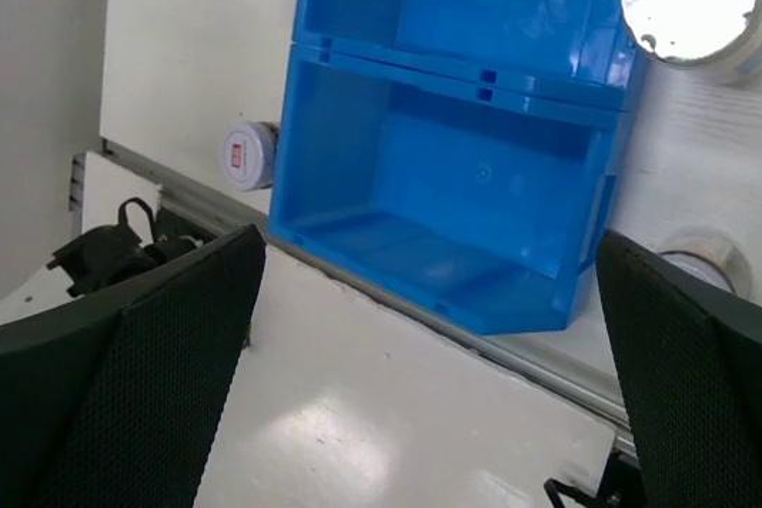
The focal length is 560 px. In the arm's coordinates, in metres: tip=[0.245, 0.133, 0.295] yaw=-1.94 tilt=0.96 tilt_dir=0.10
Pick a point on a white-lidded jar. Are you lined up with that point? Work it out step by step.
White-lidded jar: pixel (698, 4)
Where the gripper would land if lowered vertically: (666, 176)
Offset right in the image ≈ 0.042 m
Offset up in the image ≈ 0.083 m
Image right, in the arm's axes = (cos(yaw), sin(yaw)) = (cos(-1.94), sin(-1.94)) = (-0.361, -0.933)
Image up, in the arm's axes = (-sin(yaw), cos(yaw)) = (0.933, -0.361)
Move = offset right × image right + offset up × image up = 0.042 × (-0.361, -0.933) + 0.083 × (0.933, -0.361) = (0.062, -0.069) m
New position = tip + move = (0.245, 0.133) + (0.062, -0.069) = (0.307, 0.064) m
Length of the move = √(0.062² + (-0.069)²) = 0.093 m
Lined up (within 0.02 m)? 0.093 ≥ 0.02, so no
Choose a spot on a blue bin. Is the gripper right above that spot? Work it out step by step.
Blue bin: pixel (463, 194)
Where the gripper would land if lowered vertically: (666, 176)
Offset right in the image ≈ -0.165 m
Offset up in the image ≈ -0.023 m
Image right, in the arm's axes = (cos(yaw), sin(yaw)) = (cos(-1.94), sin(-1.94)) = (-0.361, -0.933)
Image up, in the arm's axes = (-sin(yaw), cos(yaw)) = (0.933, -0.361)
Move = offset right × image right + offset up × image up = -0.165 × (-0.361, -0.933) + (-0.023) × (0.933, -0.361) = (0.038, 0.162) m
New position = tip + move = (0.245, 0.133) + (0.038, 0.162) = (0.283, 0.295) m
Length of the move = √(0.038² + 0.162²) = 0.166 m
Lined up (within 0.02 m)? 0.166 ≥ 0.02, so no
